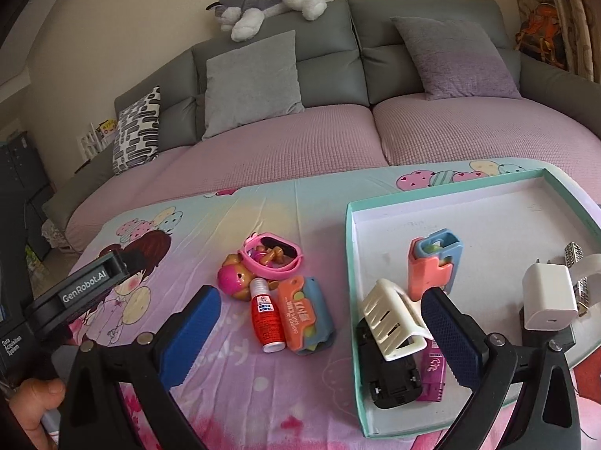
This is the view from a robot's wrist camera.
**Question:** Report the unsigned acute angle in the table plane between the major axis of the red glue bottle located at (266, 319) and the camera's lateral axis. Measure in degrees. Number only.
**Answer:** 79

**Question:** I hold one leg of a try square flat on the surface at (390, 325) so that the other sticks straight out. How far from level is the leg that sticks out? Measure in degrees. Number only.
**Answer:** 41

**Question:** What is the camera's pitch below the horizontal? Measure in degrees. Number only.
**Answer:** 39

